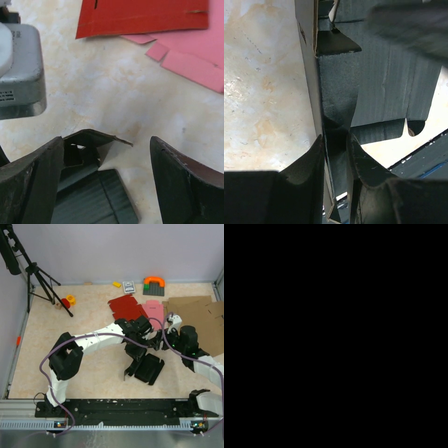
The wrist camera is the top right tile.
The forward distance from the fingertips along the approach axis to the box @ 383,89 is seven centimetres.
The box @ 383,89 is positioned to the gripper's right.
